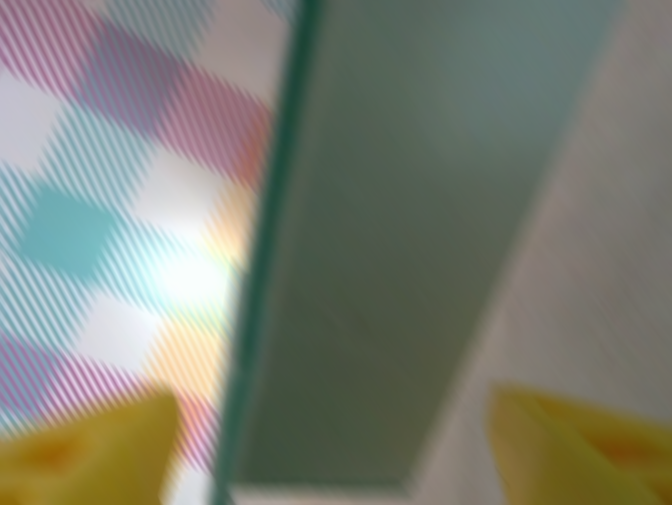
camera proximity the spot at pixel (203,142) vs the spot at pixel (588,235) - The spot at pixel (588,235).
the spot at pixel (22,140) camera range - 41.6 centimetres.
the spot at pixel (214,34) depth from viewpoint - 42.3 centimetres.
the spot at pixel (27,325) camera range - 45.4 centimetres.
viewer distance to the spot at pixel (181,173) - 44.7 centimetres.
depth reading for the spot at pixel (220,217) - 46.3 centimetres.
